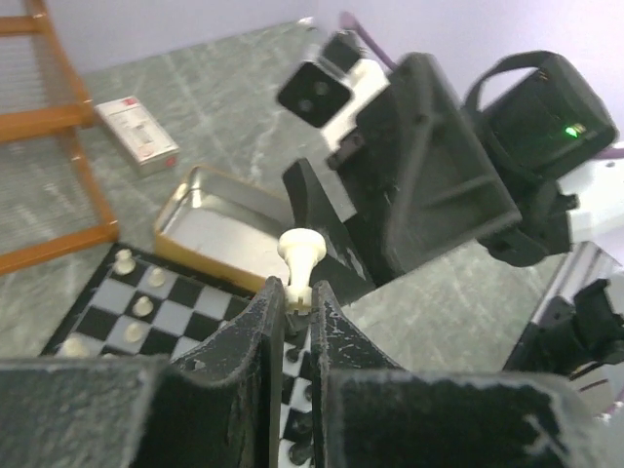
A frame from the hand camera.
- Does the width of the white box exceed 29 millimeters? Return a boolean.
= true
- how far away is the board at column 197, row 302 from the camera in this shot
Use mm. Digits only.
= 455
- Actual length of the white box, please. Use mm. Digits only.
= 115
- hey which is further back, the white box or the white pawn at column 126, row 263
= white box
